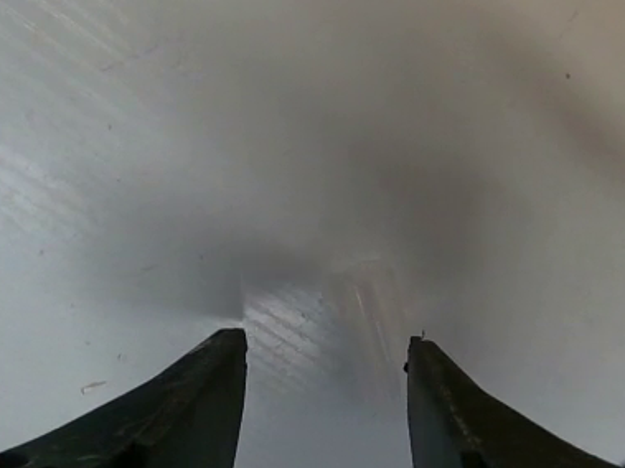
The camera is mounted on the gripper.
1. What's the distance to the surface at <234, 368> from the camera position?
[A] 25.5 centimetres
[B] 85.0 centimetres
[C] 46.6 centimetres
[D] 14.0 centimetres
[D]
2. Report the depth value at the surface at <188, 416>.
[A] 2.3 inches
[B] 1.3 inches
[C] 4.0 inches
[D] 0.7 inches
[C]
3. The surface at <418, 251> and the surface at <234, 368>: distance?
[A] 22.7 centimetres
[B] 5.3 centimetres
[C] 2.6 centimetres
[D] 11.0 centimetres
[B]
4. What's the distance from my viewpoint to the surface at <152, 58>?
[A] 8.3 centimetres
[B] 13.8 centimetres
[B]
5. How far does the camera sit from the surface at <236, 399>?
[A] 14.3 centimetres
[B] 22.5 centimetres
[A]
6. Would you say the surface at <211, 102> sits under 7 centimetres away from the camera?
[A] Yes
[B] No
[B]
